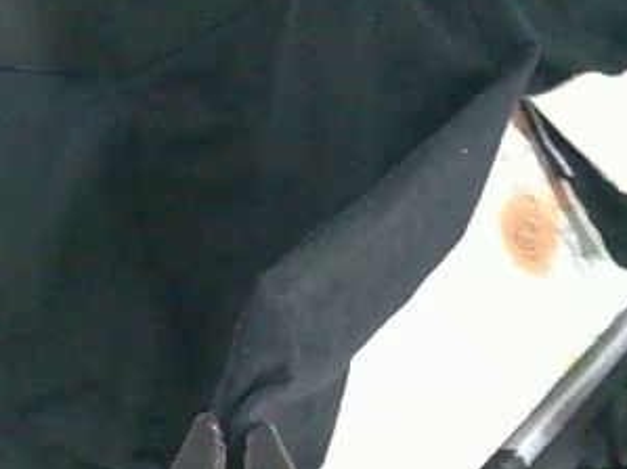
front-most of the spot at pixel x=414, y=304, the spot at pixel x=28, y=317 ... The spot at pixel x=28, y=317
range the spot at pixel x=464, y=440 to the spot at pixel x=28, y=317 ... 19.2 centimeters
distant one of the spot at pixel x=607, y=463, the spot at pixel x=105, y=369 ... The spot at pixel x=607, y=463
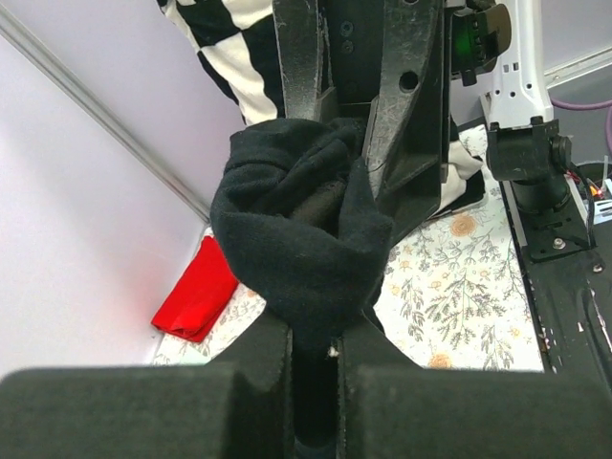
front-most of the spot at pixel x=34, y=266, the spot at pixel x=316, y=387 ... The spot at pixel x=316, y=387
range the spot at pixel x=571, y=62 to the spot at pixel x=507, y=55 ... 37.7 centimeters
distant one of the spot at pixel x=507, y=55, the spot at pixel x=607, y=76 ... The spot at pixel x=607, y=76
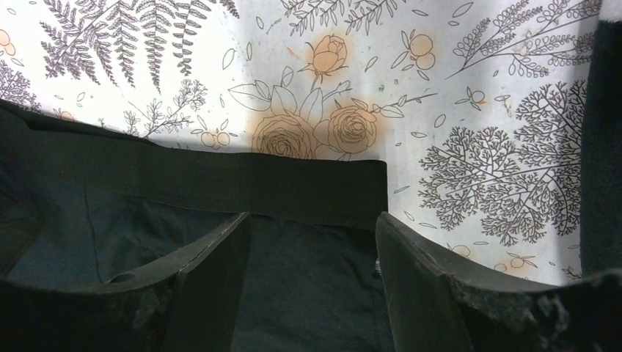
front-most of the spot at pixel x=392, y=263, the spot at pixel x=46, y=284 ... The spot at pixel x=392, y=263
range the spot at pixel x=392, y=263 to the spot at pixel x=199, y=174 ... 13.2 centimeters
distant one of the spot at pixel x=566, y=258, the spot at pixel x=150, y=297 ... The spot at pixel x=566, y=258
